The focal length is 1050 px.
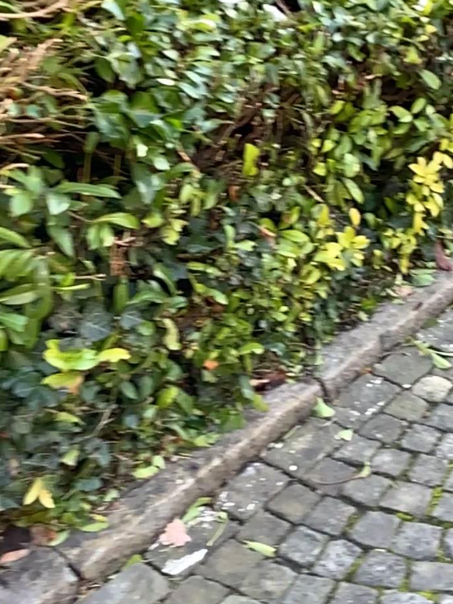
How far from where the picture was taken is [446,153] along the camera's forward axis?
122 inches

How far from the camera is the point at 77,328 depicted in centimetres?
224

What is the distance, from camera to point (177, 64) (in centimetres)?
235

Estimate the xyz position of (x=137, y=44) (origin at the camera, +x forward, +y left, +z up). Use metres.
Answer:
(2.28, 0.20, 0.56)

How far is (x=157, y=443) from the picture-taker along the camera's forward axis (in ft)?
8.01

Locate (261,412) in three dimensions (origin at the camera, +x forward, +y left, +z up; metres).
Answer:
(2.57, -0.09, -0.27)

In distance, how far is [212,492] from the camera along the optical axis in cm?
237

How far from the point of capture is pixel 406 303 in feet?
9.78

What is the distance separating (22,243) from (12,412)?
336mm

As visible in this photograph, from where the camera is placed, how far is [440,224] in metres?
3.12

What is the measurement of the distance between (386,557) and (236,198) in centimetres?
90

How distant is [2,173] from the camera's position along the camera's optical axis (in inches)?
83.7

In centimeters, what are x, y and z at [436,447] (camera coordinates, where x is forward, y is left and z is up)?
(244, -49, -34)

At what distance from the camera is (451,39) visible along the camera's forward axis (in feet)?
10.0
